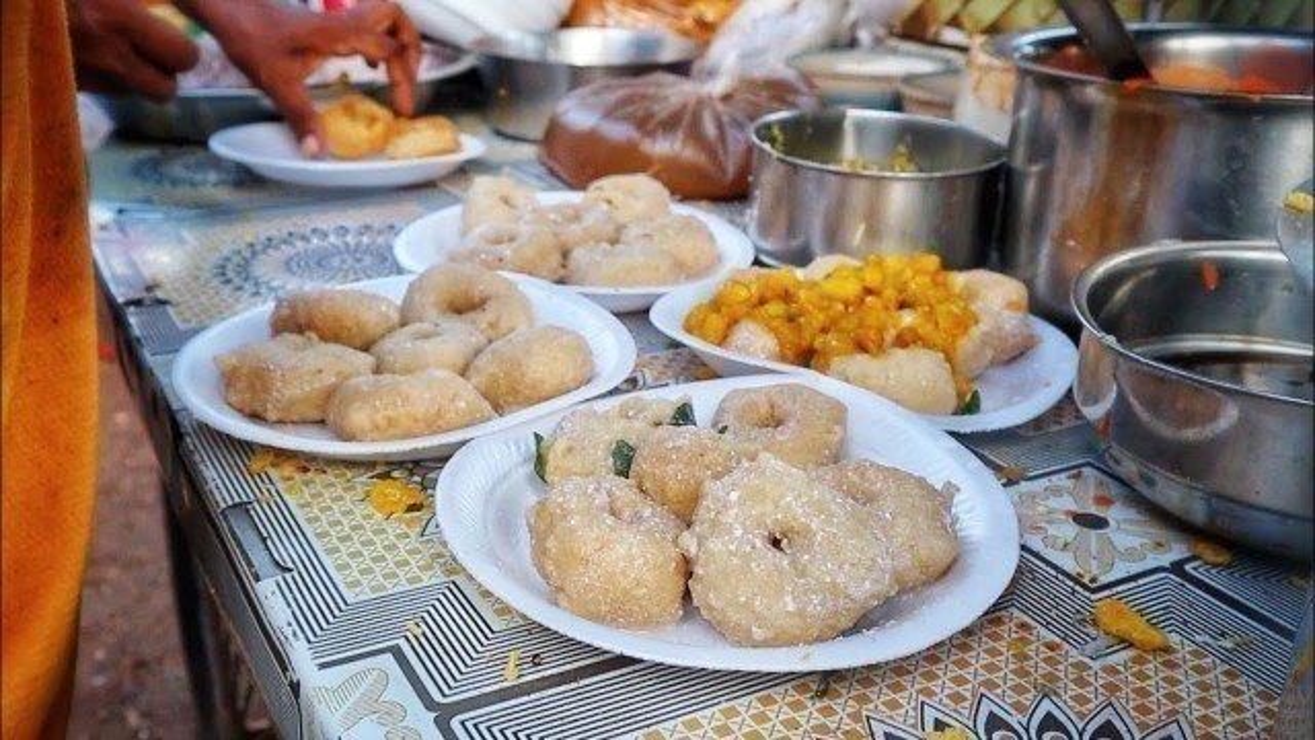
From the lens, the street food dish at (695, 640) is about 65.1 cm away.
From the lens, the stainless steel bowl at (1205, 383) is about 67.6 cm away.
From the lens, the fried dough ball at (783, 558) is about 64.5 cm away.
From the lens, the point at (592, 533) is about 65.4 cm away.
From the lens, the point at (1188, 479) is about 70.1 cm away.
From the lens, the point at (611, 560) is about 64.6 cm away.
